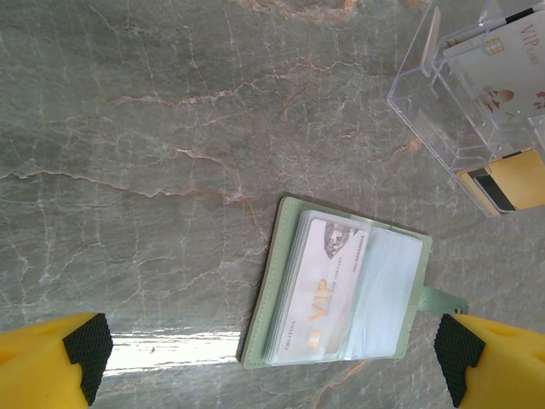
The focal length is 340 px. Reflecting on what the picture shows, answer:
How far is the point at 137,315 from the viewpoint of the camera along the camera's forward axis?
16.2cm

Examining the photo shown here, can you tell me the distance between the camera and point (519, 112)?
0.24 m

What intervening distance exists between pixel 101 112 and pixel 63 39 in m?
0.03

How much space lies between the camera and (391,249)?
246 millimetres

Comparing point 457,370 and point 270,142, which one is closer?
point 457,370

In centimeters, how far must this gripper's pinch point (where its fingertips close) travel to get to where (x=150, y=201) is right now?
9.3

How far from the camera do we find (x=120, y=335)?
6.24 inches

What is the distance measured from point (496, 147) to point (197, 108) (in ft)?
0.80

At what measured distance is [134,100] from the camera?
0.487ft

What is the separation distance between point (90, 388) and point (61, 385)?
0.043 ft

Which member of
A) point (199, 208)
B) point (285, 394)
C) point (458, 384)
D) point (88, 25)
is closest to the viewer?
point (458, 384)

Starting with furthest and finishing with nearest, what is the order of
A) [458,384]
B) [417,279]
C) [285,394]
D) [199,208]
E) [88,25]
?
1. [417,279]
2. [285,394]
3. [199,208]
4. [88,25]
5. [458,384]

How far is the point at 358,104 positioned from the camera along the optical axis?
0.22m

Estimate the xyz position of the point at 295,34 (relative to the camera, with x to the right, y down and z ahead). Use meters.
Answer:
(0.015, -0.096, 0.188)

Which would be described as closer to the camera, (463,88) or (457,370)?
(457,370)

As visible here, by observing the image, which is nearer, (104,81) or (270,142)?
(104,81)

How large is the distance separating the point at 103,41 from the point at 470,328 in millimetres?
164

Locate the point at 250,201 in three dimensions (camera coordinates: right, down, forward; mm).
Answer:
(-10, -2, 187)

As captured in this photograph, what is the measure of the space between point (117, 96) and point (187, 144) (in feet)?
0.12

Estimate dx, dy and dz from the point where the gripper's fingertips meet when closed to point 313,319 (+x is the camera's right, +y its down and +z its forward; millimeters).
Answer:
(27, 37, 117)

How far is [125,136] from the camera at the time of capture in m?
0.15

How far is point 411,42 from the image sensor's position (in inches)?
9.51

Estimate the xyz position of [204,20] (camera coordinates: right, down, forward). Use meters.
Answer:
(-0.031, -0.089, 0.160)

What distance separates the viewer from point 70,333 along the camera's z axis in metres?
0.08

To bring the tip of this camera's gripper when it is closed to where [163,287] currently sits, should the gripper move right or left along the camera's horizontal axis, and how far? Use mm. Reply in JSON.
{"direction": "left", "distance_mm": 53}

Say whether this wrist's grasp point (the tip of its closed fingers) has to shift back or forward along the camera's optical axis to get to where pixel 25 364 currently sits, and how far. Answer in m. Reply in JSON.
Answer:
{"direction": "back", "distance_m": 0.029}

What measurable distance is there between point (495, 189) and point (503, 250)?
0.11 meters
